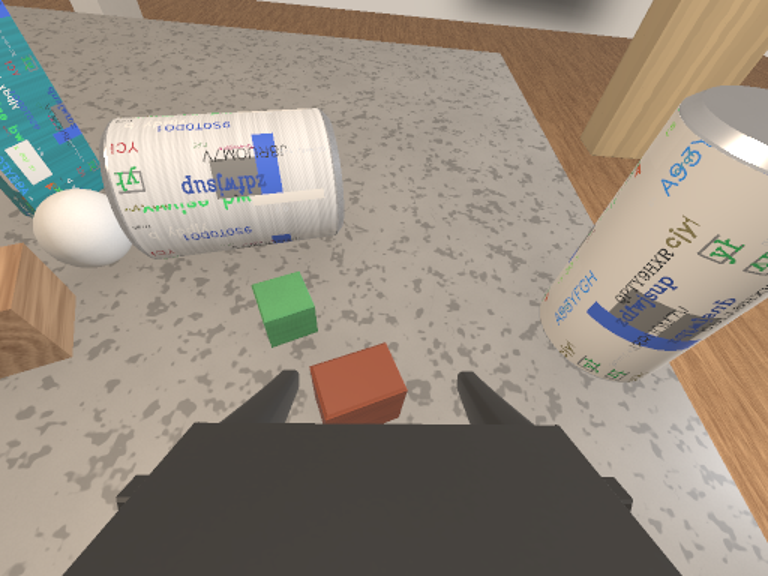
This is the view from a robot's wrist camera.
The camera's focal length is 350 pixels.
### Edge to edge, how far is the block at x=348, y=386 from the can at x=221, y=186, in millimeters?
83

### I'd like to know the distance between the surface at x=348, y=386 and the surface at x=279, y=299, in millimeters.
60

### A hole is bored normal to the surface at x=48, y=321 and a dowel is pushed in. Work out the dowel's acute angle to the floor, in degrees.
0

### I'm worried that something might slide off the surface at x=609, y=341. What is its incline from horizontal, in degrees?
90

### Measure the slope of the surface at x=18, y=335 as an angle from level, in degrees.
90

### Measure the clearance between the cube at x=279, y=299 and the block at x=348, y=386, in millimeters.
33

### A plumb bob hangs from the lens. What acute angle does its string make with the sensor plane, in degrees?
51

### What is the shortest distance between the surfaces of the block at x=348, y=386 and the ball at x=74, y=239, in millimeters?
136

